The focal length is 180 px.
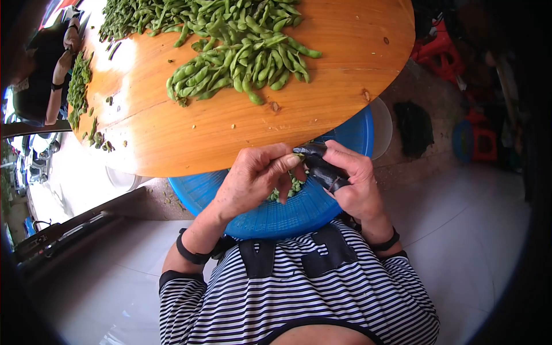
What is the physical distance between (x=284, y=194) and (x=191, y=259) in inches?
7.74

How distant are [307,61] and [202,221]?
289 mm

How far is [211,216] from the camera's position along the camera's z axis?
0.214 metres

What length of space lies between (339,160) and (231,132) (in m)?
0.163

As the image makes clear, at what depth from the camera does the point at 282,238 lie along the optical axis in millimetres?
297

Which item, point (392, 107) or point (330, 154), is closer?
point (330, 154)

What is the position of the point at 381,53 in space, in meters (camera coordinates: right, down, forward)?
(0.218, -0.207, 0.232)

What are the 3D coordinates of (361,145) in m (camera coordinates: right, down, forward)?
(0.178, -0.033, 0.296)

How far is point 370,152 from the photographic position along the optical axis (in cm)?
28.1

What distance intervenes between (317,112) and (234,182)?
16.2 centimetres

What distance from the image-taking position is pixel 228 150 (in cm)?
27.0

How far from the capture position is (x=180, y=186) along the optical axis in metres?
0.324

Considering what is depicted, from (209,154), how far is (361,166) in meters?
0.222

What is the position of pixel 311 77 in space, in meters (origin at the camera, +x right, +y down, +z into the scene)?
(0.069, -0.134, 0.248)

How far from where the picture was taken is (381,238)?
0.767 ft

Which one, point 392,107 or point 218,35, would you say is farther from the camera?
point 392,107

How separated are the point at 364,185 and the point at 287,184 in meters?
0.106

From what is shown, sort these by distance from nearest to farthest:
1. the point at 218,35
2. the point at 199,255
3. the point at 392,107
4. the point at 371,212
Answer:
the point at 371,212 < the point at 218,35 < the point at 199,255 < the point at 392,107

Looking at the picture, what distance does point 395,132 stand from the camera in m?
1.012

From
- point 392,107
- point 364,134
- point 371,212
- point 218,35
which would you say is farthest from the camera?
point 392,107

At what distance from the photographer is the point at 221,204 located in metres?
0.207

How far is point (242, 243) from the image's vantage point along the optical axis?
0.250 m

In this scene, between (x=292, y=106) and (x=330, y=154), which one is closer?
(x=330, y=154)
